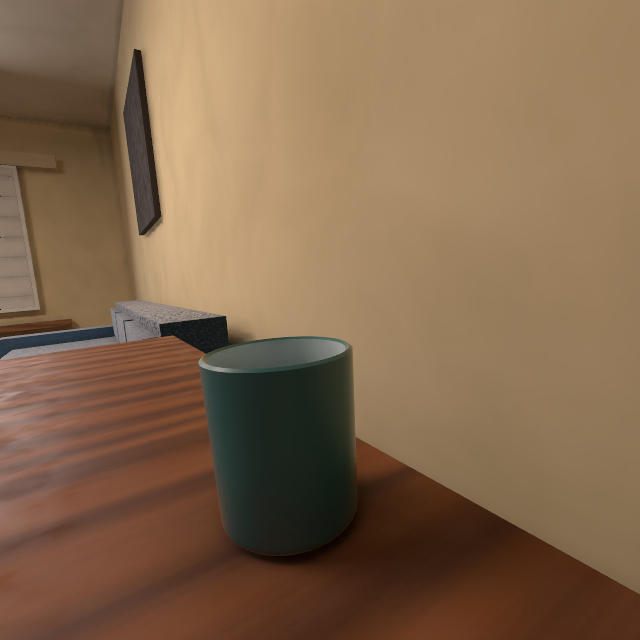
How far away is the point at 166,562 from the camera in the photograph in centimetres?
13.9

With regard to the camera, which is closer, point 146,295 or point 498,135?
point 498,135

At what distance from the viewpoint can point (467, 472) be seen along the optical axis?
0.469 m

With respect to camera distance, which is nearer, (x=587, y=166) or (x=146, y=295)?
(x=587, y=166)

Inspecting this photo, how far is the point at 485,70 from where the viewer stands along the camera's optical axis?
0.382m

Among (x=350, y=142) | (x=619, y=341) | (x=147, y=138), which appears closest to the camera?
(x=619, y=341)

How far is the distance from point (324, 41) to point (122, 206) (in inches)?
157.18

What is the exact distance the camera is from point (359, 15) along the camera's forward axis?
0.529m

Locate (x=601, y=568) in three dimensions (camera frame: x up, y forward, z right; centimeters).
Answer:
(-24.4, 34.9, 27.6)

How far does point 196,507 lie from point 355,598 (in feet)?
0.294

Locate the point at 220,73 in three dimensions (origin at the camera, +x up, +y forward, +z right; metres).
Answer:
(0.705, 1.017, -0.285)

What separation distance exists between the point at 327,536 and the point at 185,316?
1.050 m

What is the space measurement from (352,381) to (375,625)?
7.9 centimetres

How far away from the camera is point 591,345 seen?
0.332 metres

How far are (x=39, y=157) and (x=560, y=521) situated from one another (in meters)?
4.763

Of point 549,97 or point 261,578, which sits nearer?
point 261,578

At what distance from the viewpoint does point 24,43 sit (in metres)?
2.507

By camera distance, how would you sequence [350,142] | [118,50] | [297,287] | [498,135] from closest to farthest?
[498,135] → [350,142] → [297,287] → [118,50]

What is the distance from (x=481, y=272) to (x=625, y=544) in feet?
0.960

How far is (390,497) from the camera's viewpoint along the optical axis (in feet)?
0.555

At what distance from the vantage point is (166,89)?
5.155ft

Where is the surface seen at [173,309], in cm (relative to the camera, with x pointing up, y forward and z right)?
(4.3, 145.8, -60.0)

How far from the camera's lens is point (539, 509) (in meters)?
0.393
